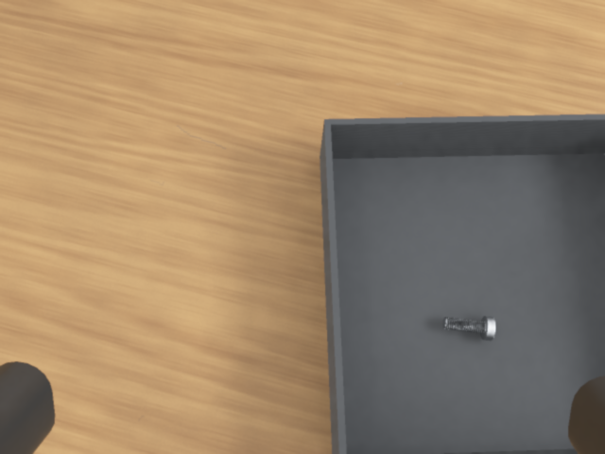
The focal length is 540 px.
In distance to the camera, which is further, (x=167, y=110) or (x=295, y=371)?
(x=167, y=110)

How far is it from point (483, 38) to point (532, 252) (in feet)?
0.42

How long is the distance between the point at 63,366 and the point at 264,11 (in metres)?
0.22

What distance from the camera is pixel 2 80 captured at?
297 millimetres

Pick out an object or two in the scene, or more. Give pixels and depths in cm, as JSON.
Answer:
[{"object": "bolt", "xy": [473, 326], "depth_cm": 25.4}, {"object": "tray", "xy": [463, 257], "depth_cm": 27.1}]

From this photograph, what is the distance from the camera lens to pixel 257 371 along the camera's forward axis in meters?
0.26

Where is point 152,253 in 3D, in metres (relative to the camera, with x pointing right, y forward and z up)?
(-0.076, 0.272, -0.014)

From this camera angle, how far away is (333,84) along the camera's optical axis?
300 millimetres

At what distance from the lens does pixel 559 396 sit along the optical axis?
0.25 m

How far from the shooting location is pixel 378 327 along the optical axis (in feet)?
0.85

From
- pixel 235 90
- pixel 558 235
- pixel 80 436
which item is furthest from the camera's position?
pixel 235 90

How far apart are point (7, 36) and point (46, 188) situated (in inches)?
3.84

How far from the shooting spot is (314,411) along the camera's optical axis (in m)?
0.25

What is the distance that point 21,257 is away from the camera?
0.27m

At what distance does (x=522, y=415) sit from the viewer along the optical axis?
0.822 feet

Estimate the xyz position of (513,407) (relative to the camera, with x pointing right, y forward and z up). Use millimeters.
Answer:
(99, 252, -84)

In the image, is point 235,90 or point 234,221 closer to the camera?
point 234,221

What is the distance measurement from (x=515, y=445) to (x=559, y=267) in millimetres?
89
